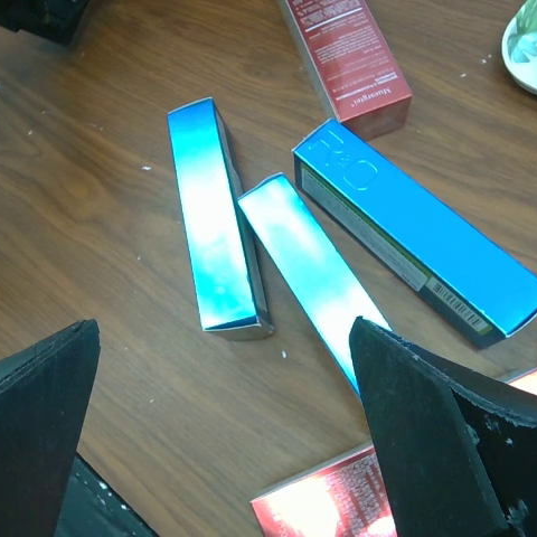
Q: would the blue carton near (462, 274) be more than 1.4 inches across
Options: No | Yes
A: Yes
